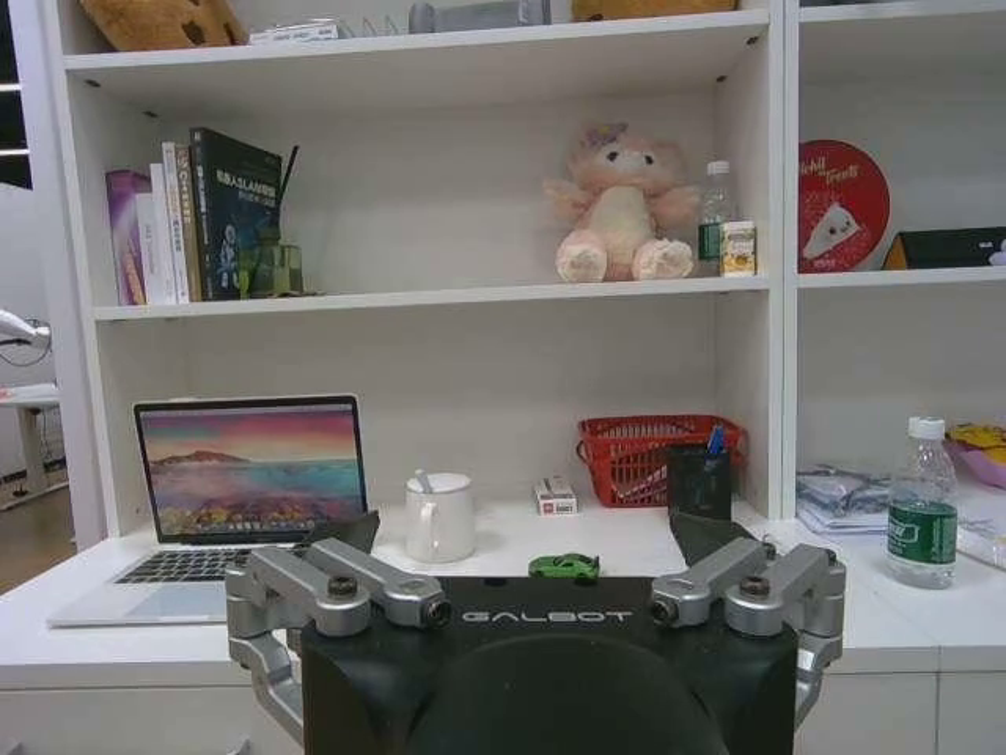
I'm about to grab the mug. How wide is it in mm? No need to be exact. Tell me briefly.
Around 84 millimeters across.
